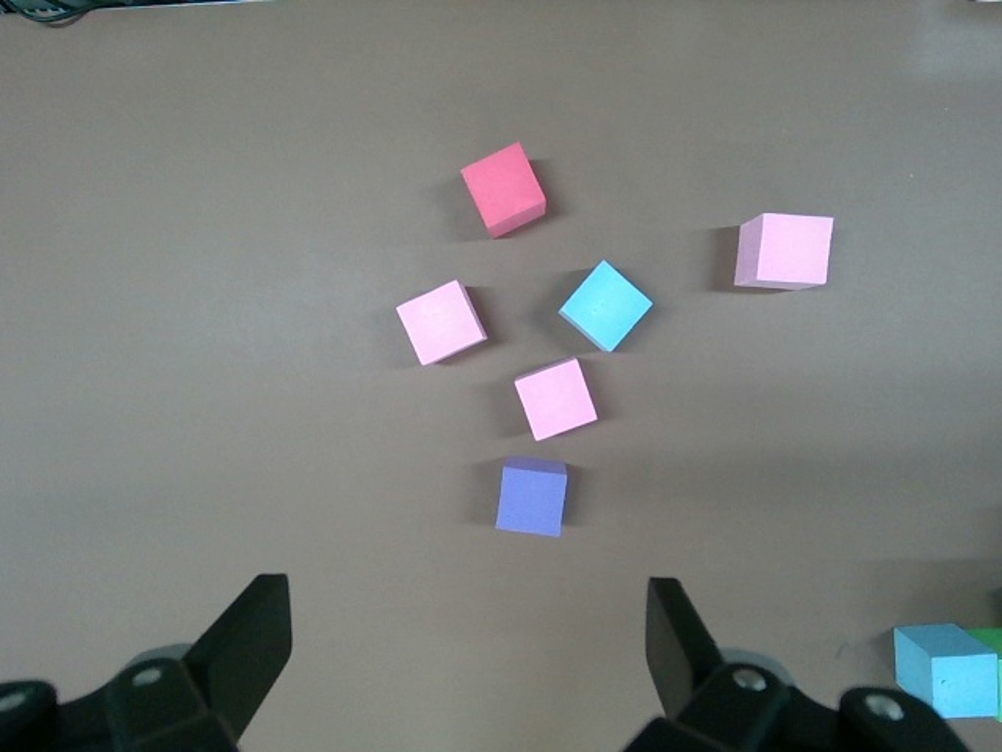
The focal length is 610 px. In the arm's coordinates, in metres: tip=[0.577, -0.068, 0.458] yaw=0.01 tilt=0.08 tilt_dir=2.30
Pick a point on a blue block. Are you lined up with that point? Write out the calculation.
Blue block: at (606, 306)
Going straight down, the gripper lands at: (520, 429)
Offset right in the picture ≈ 0.083 m
Offset up in the picture ≈ 0.119 m
Picture right, in the arm's axes = (cos(yaw), sin(yaw)) = (cos(0.01), sin(0.01)) = (1.000, 0.010)
Picture up, in the arm's axes = (-sin(yaw), cos(yaw)) = (-0.010, 1.000)
Move = offset right × picture right + offset up × picture up = 0.083 × (1.000, 0.010) + 0.119 × (-0.010, 1.000) = (0.082, 0.120) m
Goal = tip + move = (0.577, -0.068) + (0.082, 0.120) = (0.659, 0.052) m
Distance to move = √(0.082² + 0.120²) = 0.145 m
Lined up (within 0.02 m)? 0.145 ≥ 0.02, so no
